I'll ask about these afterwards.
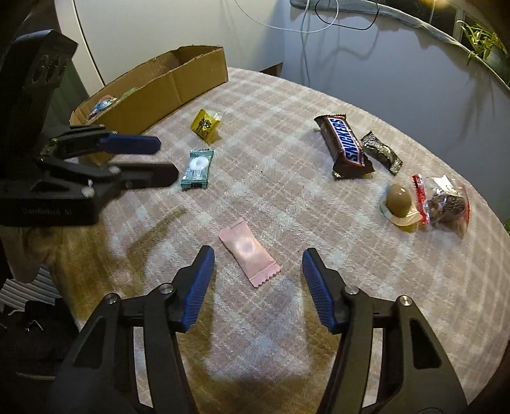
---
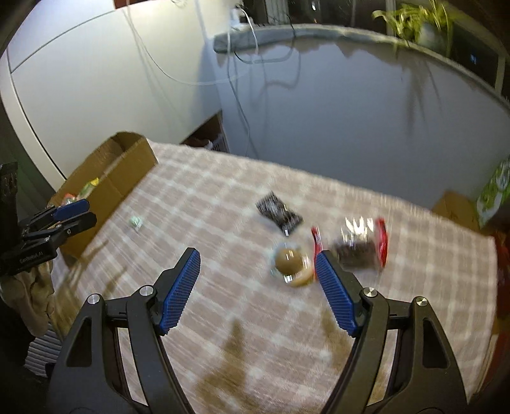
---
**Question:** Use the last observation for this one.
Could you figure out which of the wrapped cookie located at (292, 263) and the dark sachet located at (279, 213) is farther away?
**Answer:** Of the wrapped cookie located at (292, 263) and the dark sachet located at (279, 213), the one sitting further away is the dark sachet.

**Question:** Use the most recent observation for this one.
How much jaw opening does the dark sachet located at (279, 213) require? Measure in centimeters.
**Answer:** The estimated width of the dark sachet located at (279, 213) is 2.4 centimetres.

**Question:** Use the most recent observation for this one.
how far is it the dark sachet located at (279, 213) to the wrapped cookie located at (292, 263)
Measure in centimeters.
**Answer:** Straight-line distance, the dark sachet located at (279, 213) to the wrapped cookie located at (292, 263): 6.3 centimetres.

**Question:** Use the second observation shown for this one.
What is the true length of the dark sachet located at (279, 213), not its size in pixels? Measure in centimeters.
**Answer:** Based on the photo, the length of the dark sachet located at (279, 213) is estimated at 5.5 centimetres.

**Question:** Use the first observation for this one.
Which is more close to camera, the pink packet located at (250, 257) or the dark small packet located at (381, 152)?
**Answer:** Of the pink packet located at (250, 257) and the dark small packet located at (381, 152), the shallower in depth is the pink packet.

